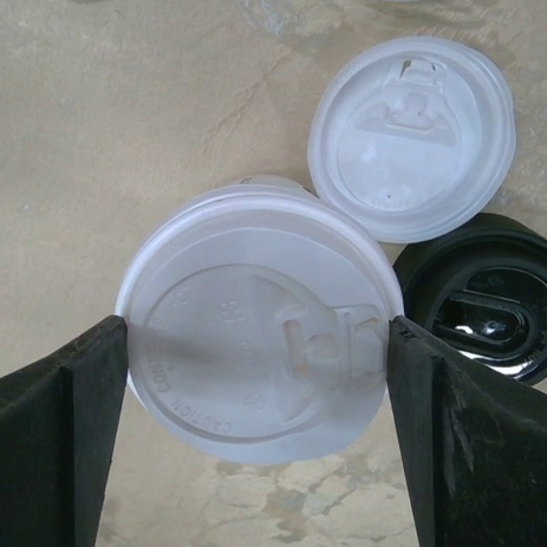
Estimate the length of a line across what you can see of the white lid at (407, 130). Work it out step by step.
Real span ≈ 9.0 cm
Edges: (335, 77), (493, 193)
Span in pixels = √((493 - 335)² + (193 - 77)²) = 196 px
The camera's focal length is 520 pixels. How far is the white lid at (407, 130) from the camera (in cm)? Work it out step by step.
Depth = focal length · real span / span in pixels = 520 · 9.0 / 196 = 23.9 cm
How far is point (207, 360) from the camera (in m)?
0.146
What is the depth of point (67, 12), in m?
0.228
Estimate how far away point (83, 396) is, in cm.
10.8
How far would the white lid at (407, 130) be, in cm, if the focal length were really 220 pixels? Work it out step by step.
Depth = focal length · real span / span in pixels = 220 · 9.0 / 196 = 10.1 cm
